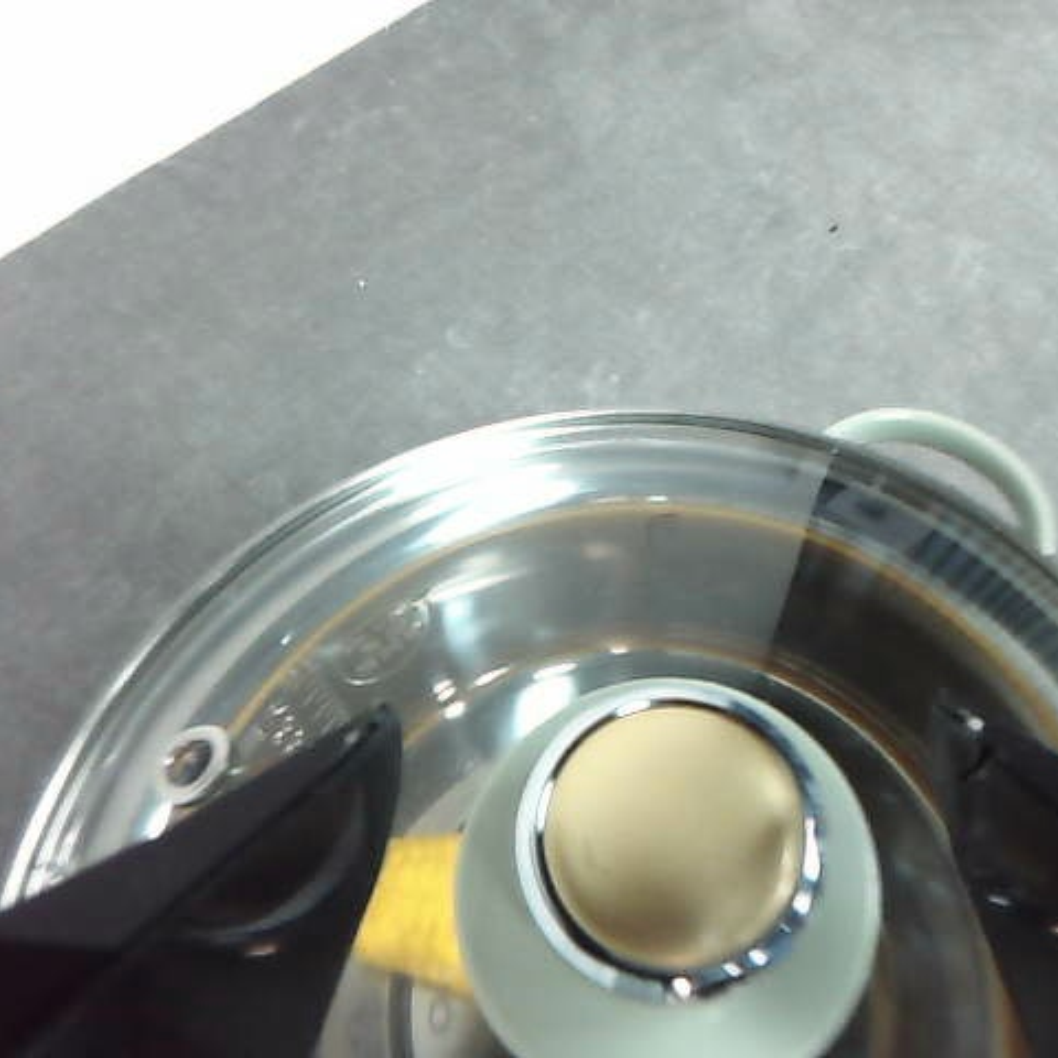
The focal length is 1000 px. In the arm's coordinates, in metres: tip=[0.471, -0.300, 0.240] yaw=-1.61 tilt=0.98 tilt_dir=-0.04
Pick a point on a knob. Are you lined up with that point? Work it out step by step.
Knob: pixel (673, 825)
Where the gripper would land, going straight down: (666, 795)
Gap right in the image ≈ 0.001 m
Gap up in the image ≈ -0.005 m
Image right, in the arm's axes = (cos(yaw), sin(yaw)) = (cos(-1.61), sin(-1.61)) = (-0.039, -0.999)
Image up, in the arm's axes = (-sin(yaw), cos(yaw)) = (0.999, -0.039)
Move = gap right · image right + gap up · image up = 0.001 · (-0.039, -0.999) + (-0.005) · (0.999, -0.039) = (-0.005, -0.001) m
Target = tip + move = (0.471, -0.300) + (-0.005, -0.001) = (0.466, -0.301) m
Length of the move = √((-0.005)² + (-0.001)²) = 0.005 m
Lined up (within 0.02 m)? 0.005 < 0.02, so yes
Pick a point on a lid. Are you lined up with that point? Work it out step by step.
Lid: pixel (607, 532)
Where the gripper would land, going straight down: (666, 795)
Gap right in the image ≈ -0.015 m
Gap up in the image ≈ 0.096 m
Image right, in the arm's axes = (cos(yaw), sin(yaw)) = (cos(-1.61), sin(-1.61)) = (-0.039, -0.999)
Image up, in the arm's axes = (-sin(yaw), cos(yaw)) = (0.999, -0.039)
Move = gap right · image right + gap up · image up = -0.015 · (-0.039, -0.999) + 0.096 · (0.999, -0.039) = (0.096, 0.011) m
Target = tip + move = (0.471, -0.300) + (0.096, 0.011) = (0.567, -0.289) m
Length of the move = √(0.096² + 0.011²) = 0.097 m
Lined up (within 0.02 m)? 0.097 ≥ 0.02, so no
